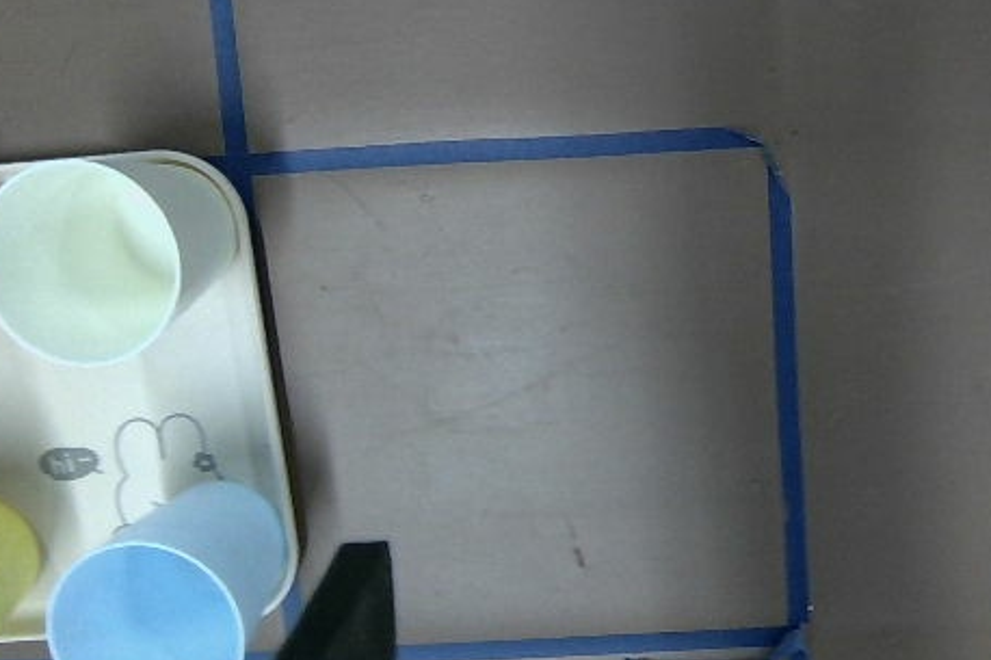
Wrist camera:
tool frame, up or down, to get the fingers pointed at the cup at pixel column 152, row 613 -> Down.
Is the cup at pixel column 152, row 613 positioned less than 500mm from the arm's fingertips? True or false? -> True.
